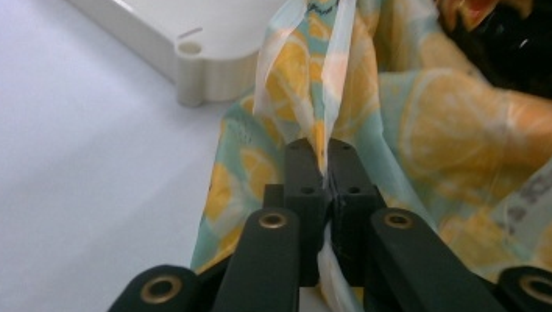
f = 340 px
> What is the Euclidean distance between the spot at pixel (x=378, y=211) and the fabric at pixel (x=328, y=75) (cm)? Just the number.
4.2
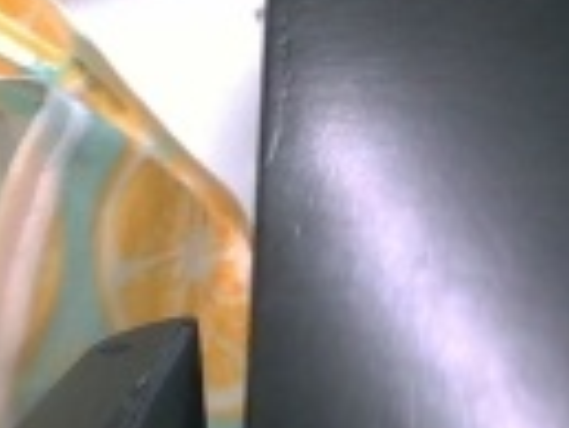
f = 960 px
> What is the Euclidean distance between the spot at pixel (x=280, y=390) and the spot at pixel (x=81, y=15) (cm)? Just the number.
14.3
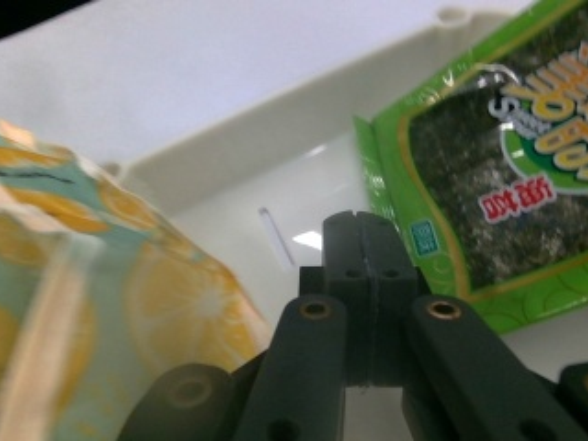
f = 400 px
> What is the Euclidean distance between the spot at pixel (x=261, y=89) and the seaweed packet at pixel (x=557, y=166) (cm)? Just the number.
15.9
